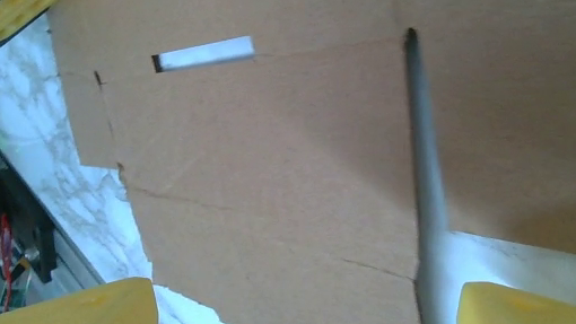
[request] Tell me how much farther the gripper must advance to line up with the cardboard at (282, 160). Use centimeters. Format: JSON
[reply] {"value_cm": 5.2}
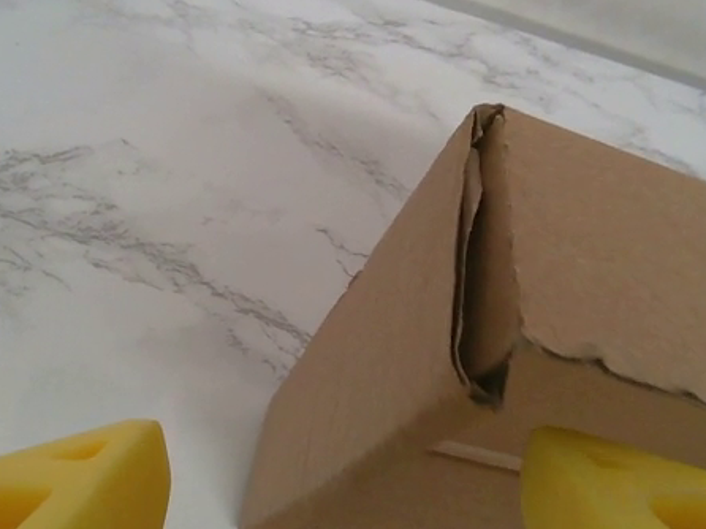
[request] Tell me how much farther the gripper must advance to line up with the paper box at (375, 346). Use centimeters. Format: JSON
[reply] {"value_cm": 3.3}
